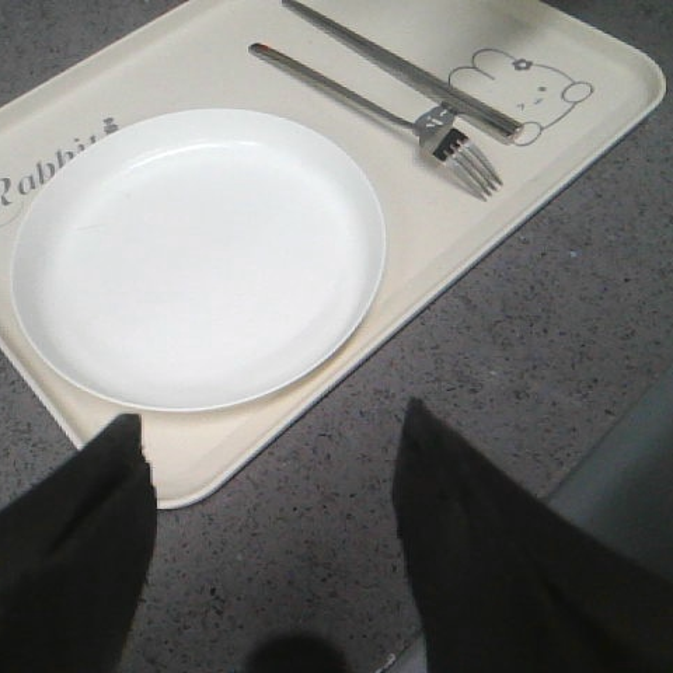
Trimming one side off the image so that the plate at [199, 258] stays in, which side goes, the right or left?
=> right
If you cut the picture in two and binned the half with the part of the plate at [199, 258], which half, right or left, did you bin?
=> left
